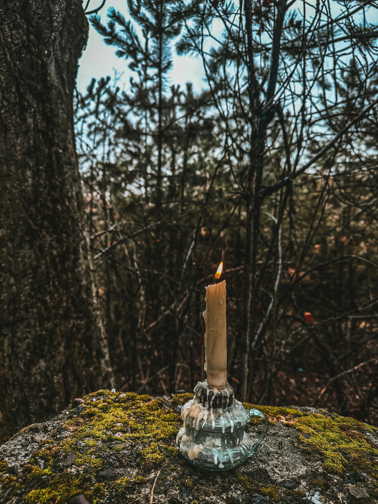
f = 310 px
How long does the burning candle seen at column 215, row 334 measure from end to end? Measure in metres.

About 0.126 meters.

Jaw opening for the glass candle holder? Measure in metres.

About 0.091 meters.

Please compute the straight-line distance between the glass candle holder seen at column 217, row 429 and the burning candle seen at column 215, row 334. Measure in metres.

About 0.091 meters.

Can the hand, opened 0.01 meters, get around the burning candle seen at column 215, row 334? (Y/N)

N.

For my lab report, what is the width of the glass cup handle? Measure in metres.

About 0.023 meters.

